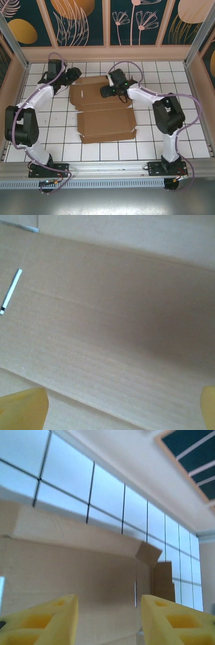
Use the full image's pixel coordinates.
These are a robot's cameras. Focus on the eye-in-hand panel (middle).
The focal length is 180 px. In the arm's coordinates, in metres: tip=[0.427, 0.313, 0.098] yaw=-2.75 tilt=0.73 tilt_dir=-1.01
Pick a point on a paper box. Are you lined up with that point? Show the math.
Paper box: at (133, 322)
Where the gripper would land if lowered vertically: (137, 387)
Error right in the image ≈ 0.000 m
Error up in the image ≈ 0.062 m
Image right, in the arm's axes = (cos(yaw), sin(yaw)) = (cos(-2.75), sin(-2.75)) = (-0.924, -0.382)
Image up, in the arm's axes = (-sin(yaw), cos(yaw)) = (0.382, -0.924)
Move = error right × image right + error up × image up = 0.000 × (-0.924, -0.382) + 0.062 × (0.382, -0.924) = (0.024, -0.057) m
Target = tip + move = (0.427, 0.313) + (0.024, -0.057) = (0.451, 0.256) m
Distance to move = √(0.024² + (-0.057)²) = 0.062 m
Lined up (within 0.02 m)? 0.062 ≥ 0.02, so no
